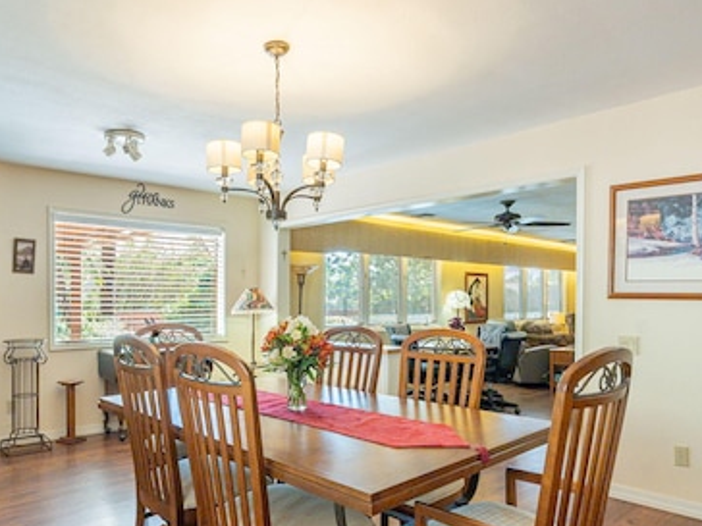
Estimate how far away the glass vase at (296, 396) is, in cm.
250.2
